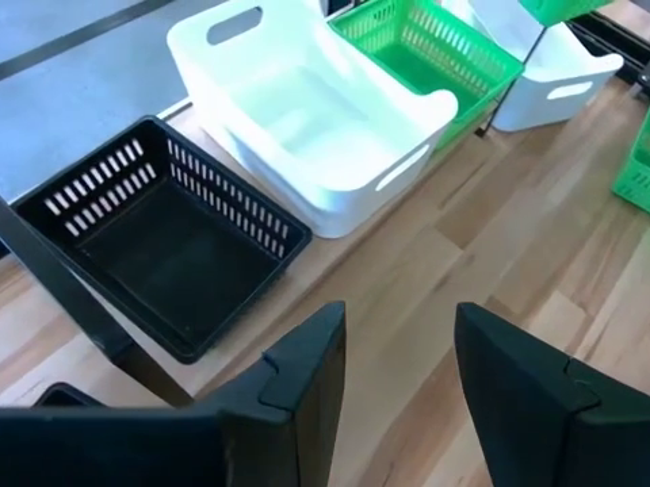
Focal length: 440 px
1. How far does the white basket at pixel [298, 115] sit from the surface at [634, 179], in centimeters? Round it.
Estimated: 35 centimeters.
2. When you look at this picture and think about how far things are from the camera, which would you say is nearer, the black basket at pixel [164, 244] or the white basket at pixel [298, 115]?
The black basket is nearer the lens.
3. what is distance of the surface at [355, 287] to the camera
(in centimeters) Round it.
Maybe 38 centimeters.
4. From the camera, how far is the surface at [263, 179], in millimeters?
Around 370 millimeters.
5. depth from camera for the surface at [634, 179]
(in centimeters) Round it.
Around 42 centimeters.
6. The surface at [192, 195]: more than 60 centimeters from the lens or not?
no
